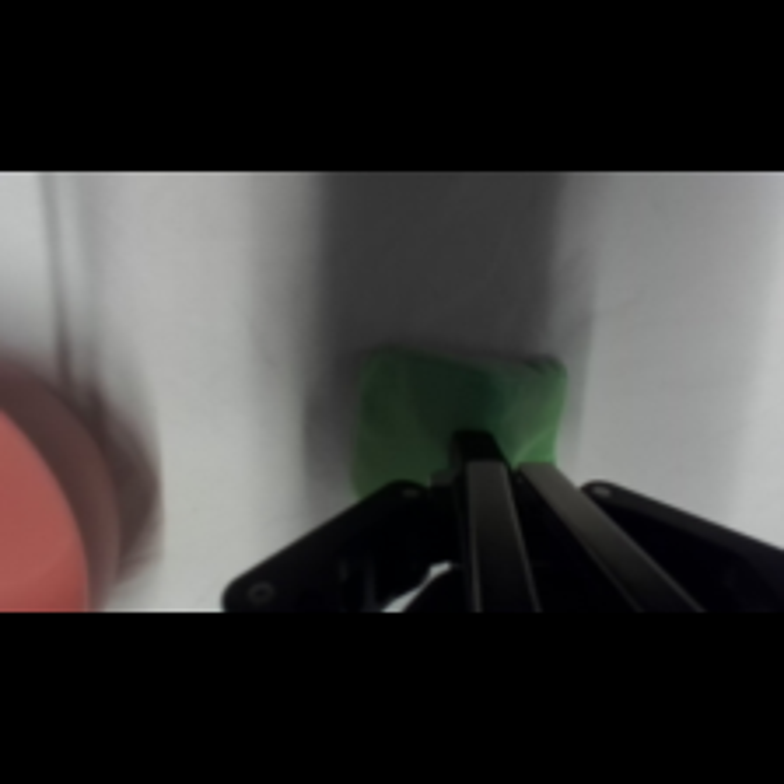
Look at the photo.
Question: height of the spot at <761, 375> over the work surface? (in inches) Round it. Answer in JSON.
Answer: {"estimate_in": 0}

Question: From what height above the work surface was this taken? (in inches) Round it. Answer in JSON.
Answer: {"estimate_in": 8}

